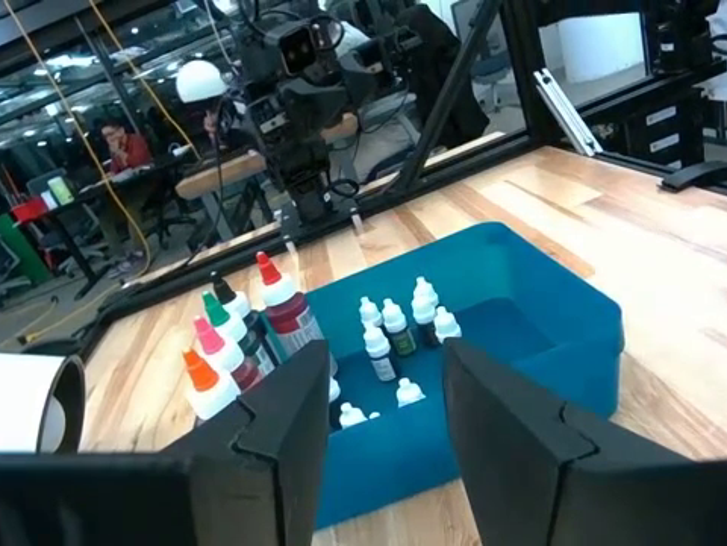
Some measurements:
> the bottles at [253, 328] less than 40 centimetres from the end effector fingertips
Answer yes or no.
yes
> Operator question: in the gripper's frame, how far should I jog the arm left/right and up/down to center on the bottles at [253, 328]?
left: 8.0 centimetres; down: 10.8 centimetres
